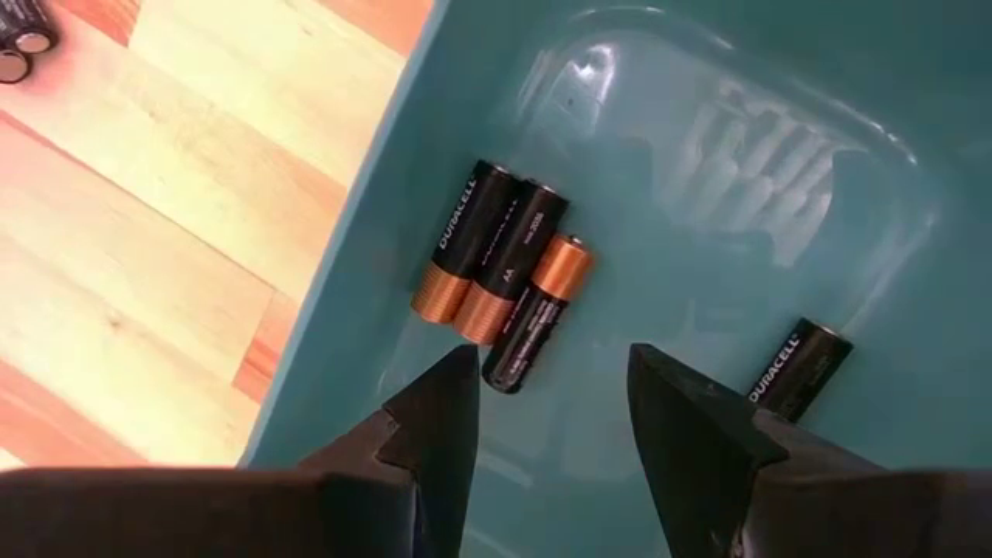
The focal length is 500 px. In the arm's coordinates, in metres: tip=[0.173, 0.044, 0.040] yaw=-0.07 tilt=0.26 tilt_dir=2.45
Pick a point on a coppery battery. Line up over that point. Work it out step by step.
Coppery battery: pixel (524, 233)
Where the gripper would land: (569, 314)
Error right in the image ≈ -0.012 m
Error up in the image ≈ 0.025 m
Image right, in the arm's axes = (cos(yaw), sin(yaw)) = (cos(-0.07), sin(-0.07)) = (0.998, -0.070)
Image up, in the arm's axes = (-sin(yaw), cos(yaw)) = (0.070, 0.998)
Move = error right × image right + error up × image up = -0.012 × (0.998, -0.070) + 0.025 × (0.070, 0.998) = (-0.010, 0.026) m
Goal = tip + move = (0.173, 0.044) + (-0.010, 0.026) = (0.163, 0.070) m
Length of the move = √((-0.010)² + 0.026²) = 0.028 m
Already lined up (within 0.02 m)? 0.028 ≥ 0.02, so no
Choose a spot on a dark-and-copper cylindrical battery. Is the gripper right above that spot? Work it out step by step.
Dark-and-copper cylindrical battery: pixel (566, 262)
Where the gripper would land: (569, 314)
Error right in the image ≈ 0.000 m
Error up in the image ≈ 0.017 m
Image right, in the arm's axes = (cos(yaw), sin(yaw)) = (cos(-0.07), sin(-0.07)) = (0.998, -0.070)
Image up, in the arm's axes = (-sin(yaw), cos(yaw)) = (0.070, 0.998)
Move = error right × image right + error up × image up = 0.000 × (0.998, -0.070) + 0.017 × (0.070, 0.998) = (0.001, 0.017) m
Goal = tip + move = (0.173, 0.044) + (0.001, 0.017) = (0.174, 0.061) m
Length of the move = √(0.001² + 0.017²) = 0.017 m
Lined up (within 0.02 m)? 0.017 < 0.02, so yes
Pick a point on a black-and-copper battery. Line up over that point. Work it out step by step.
Black-and-copper battery: pixel (814, 349)
Where the gripper would land: (569, 314)
Error right in the image ≈ 0.067 m
Error up in the image ≈ -0.004 m
Image right, in the arm's axes = (cos(yaw), sin(yaw)) = (cos(-0.07), sin(-0.07)) = (0.998, -0.070)
Image up, in the arm's axes = (-sin(yaw), cos(yaw)) = (0.070, 0.998)
Move = error right × image right + error up × image up = 0.067 × (0.998, -0.070) + (-0.004) × (0.070, 0.998) = (0.067, -0.009) m
Goal = tip + move = (0.173, 0.044) + (0.067, -0.009) = (0.240, 0.035) m
Length of the move = √(0.067² + (-0.009)²) = 0.068 m
Already lined up (within 0.02 m)? 0.068 ≥ 0.02, so no
